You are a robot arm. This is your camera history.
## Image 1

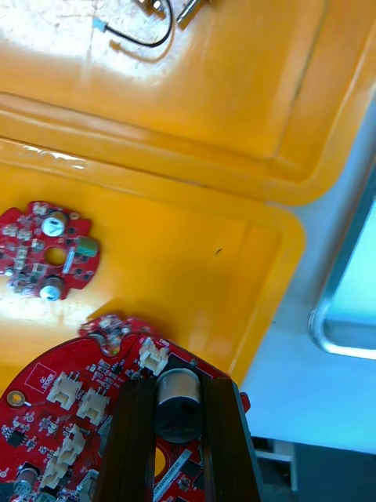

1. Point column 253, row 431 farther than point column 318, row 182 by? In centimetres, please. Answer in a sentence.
Point column 253, row 431 is more remote from the camera than point column 318, row 182 by 18.5 cm.
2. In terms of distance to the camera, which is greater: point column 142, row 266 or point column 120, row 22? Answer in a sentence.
Comparing point column 120, row 22 and point column 142, row 266, the more distant object is point column 142, row 266.
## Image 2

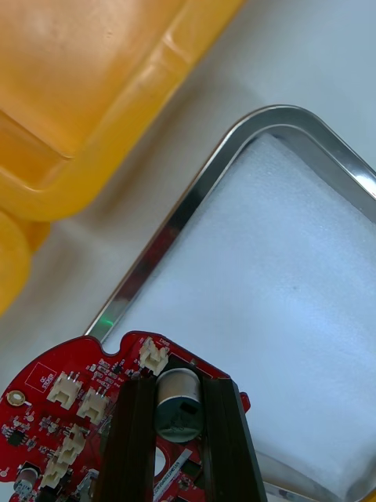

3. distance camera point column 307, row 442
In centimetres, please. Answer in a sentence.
Measured from the camera, point column 307, row 442 is 30.7 cm away.
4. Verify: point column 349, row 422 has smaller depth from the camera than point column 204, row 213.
nope
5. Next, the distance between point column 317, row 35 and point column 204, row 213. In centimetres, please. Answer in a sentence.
Measured point to point, point column 317, row 35 and point column 204, row 213 are 12.7 cm apart.
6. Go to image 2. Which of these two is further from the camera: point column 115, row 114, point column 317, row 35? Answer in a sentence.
Comparing point column 115, row 114 with point column 317, row 35, the object at greater depth is point column 317, row 35.
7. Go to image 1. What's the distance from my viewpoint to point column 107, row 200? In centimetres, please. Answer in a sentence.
Looking through the camera, point column 107, row 200 is about 25.4 cm away.
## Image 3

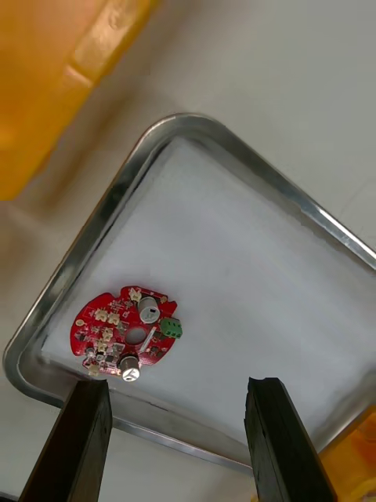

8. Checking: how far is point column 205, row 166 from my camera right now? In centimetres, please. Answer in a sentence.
In this image, the depth of point column 205, row 166 is roughly 23.1 cm.
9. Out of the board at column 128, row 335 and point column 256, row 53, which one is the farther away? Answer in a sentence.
Between the board at column 128, row 335 and point column 256, row 53, the more distant from the lens is the board at column 128, row 335.
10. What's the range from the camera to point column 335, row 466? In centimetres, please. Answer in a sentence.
The depth at point column 335, row 466 is 33.7 cm.
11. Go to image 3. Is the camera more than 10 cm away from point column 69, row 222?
yep
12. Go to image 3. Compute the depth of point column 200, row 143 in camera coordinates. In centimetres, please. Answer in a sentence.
Point column 200, row 143 appears at a camera distance of 21.9 cm.
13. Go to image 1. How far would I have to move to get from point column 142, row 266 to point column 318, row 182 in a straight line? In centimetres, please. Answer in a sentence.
Point column 142, row 266 and point column 318, row 182 sit about 16.1 cm from each other.
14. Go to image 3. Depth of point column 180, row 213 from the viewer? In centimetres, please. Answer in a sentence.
Point column 180, row 213 sits 24.1 cm from the camera.
